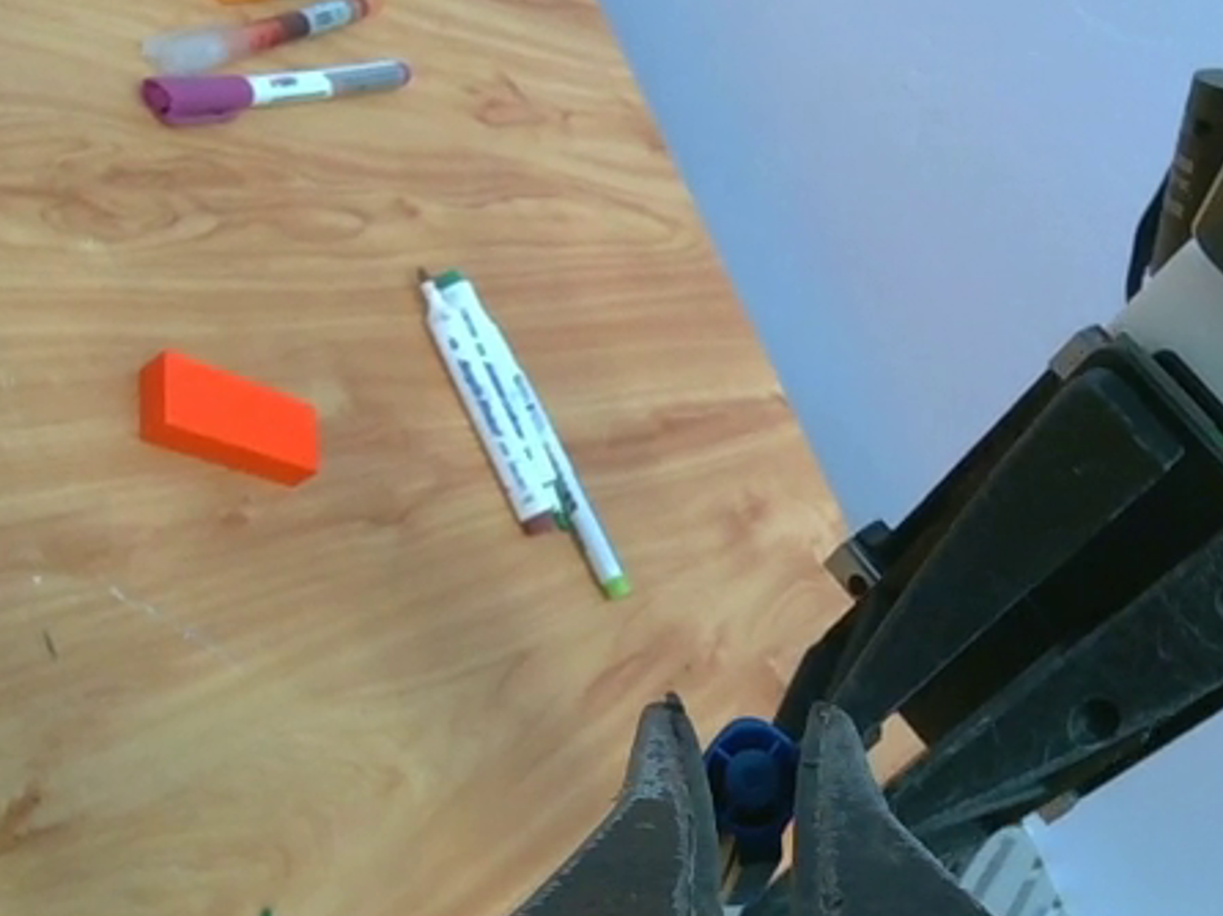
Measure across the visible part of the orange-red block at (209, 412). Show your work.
Physical size ≈ 5.2 cm
Edges: (141, 390), (318, 449)
Size in pixels = √((318 − 141)² + (449 − 390)²) = 187 px
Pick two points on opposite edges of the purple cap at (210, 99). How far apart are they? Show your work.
Physical size ≈ 3.5 cm
Edges: (146, 102), (251, 98)
Size in pixels = √((251 − 146)² + (102 − 98)²) = 105 px
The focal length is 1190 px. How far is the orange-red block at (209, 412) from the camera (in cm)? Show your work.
Depth = focal length × physical size / size in pixels = 1190 × 5.2 / 187 = 33.1 cm
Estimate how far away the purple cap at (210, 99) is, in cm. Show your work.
Depth = focal length × physical size / size in pixels = 1190 × 3.5 / 105 = 39.7 cm
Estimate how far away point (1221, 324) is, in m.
0.204
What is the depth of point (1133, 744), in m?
0.232
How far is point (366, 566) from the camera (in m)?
0.385
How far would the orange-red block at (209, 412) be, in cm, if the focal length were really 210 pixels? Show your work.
Depth = focal length × physical size / size in pixels = 210 × 5.2 / 187 = 5.8 cm
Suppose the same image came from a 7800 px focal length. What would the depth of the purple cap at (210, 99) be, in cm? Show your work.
Depth = focal length × physical size / size in pixels = 7800 × 3.5 / 105 = 260.0 cm
